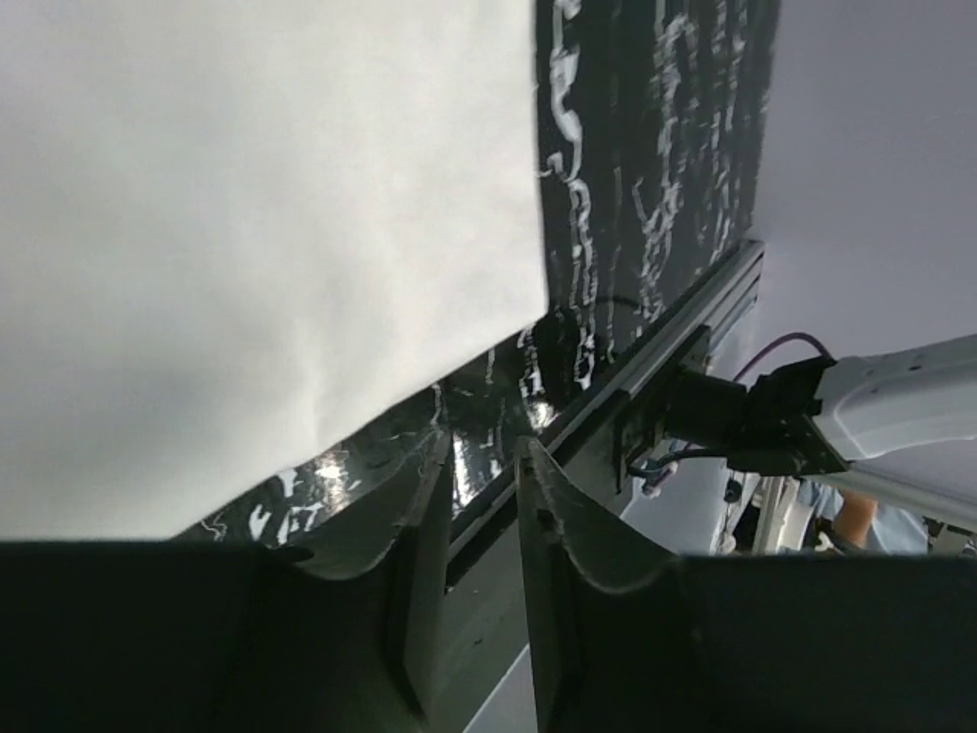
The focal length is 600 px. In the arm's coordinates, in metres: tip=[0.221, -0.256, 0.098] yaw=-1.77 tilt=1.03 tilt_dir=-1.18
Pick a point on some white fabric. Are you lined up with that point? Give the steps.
White fabric: pixel (269, 213)
Where the gripper would land if it went straight down: (266, 369)
Gap right in the image: about 0.007 m
Gap up in the image: about 0.050 m
Image right, in the arm's axes = (cos(yaw), sin(yaw)) = (cos(-1.77), sin(-1.77)) = (-0.198, -0.980)
Image up, in the arm's axes = (-sin(yaw), cos(yaw)) = (0.980, -0.198)
Move = gap right * image right + gap up * image up = 0.007 * (-0.198, -0.980) + 0.050 * (0.980, -0.198) = (0.048, -0.017) m
New position = tip + move = (0.221, -0.256) + (0.048, -0.017) = (0.269, -0.273) m
Length of the move = sqrt(0.048^2 + (-0.017)^2) = 0.051 m
Lined up (within 0.02 m)? 0.051 >= 0.02, so no
